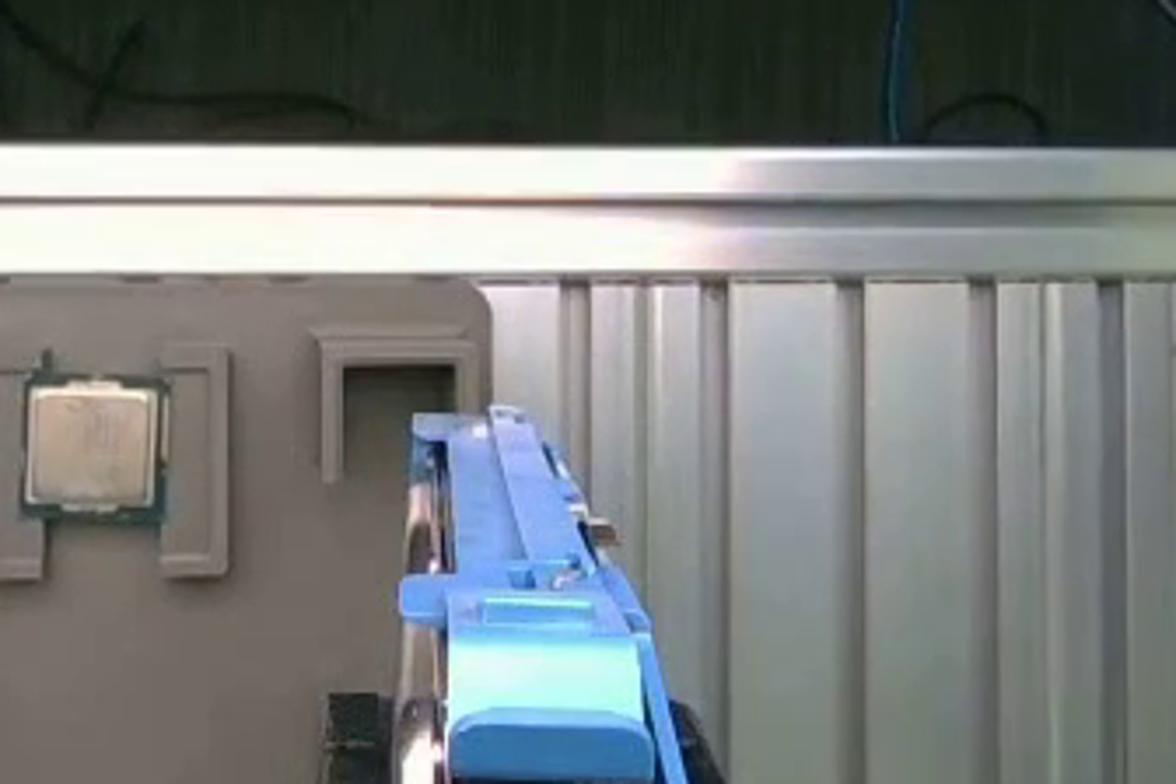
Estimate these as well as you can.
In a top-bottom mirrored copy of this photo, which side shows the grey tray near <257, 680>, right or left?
left
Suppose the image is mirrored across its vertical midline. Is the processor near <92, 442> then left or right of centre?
right
